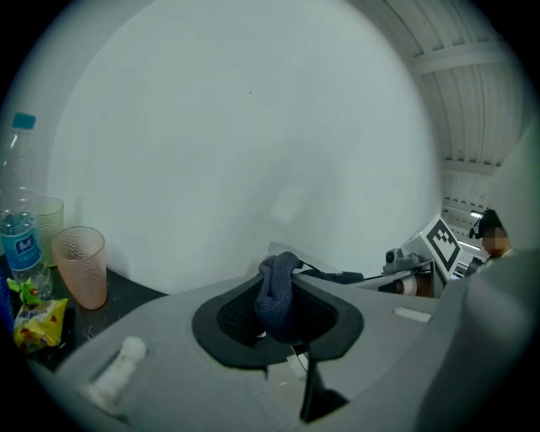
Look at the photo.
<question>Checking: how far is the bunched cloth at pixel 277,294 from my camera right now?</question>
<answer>Close to 3.3 in.</answer>
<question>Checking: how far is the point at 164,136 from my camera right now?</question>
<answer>Close to 5.2 in.</answer>
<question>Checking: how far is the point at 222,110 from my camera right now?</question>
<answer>Close to 6.1 in.</answer>
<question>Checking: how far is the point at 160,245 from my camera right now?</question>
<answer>Close to 6.4 in.</answer>
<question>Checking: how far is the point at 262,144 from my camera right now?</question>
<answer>Close to 7.4 in.</answer>
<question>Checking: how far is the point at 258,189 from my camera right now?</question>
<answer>Close to 8.0 in.</answer>
